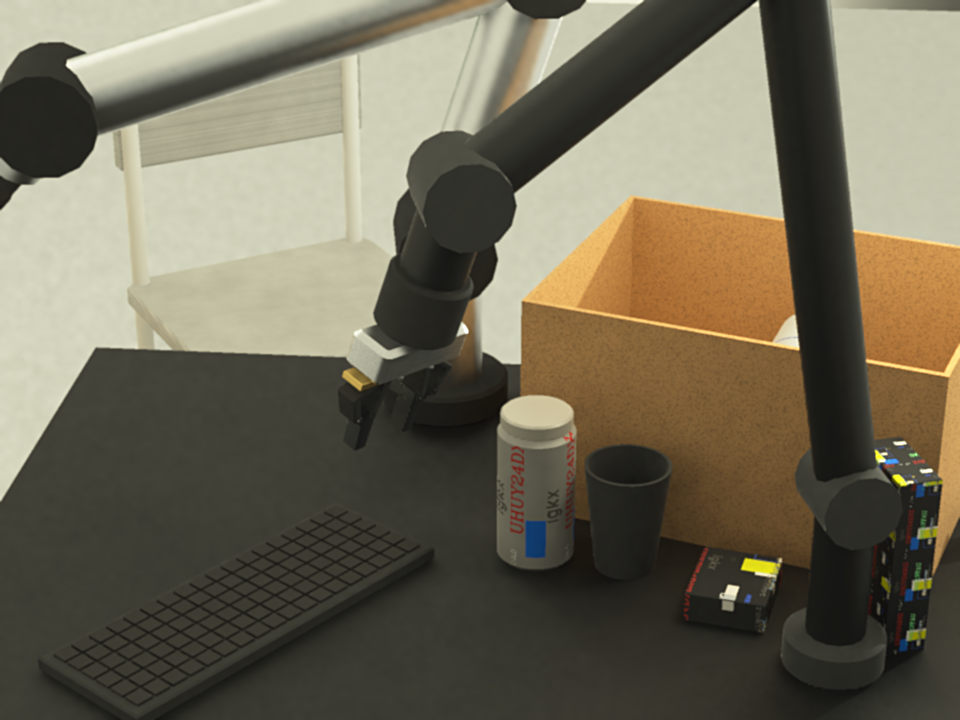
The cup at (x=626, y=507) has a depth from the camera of 1.8m.
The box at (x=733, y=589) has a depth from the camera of 1.8m.
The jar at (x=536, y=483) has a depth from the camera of 1.8m.
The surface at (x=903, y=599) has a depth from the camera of 1.7m.
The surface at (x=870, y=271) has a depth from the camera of 2.0m.
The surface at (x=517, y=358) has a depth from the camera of 4.1m.
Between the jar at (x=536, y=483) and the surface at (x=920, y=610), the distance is 0.4m.
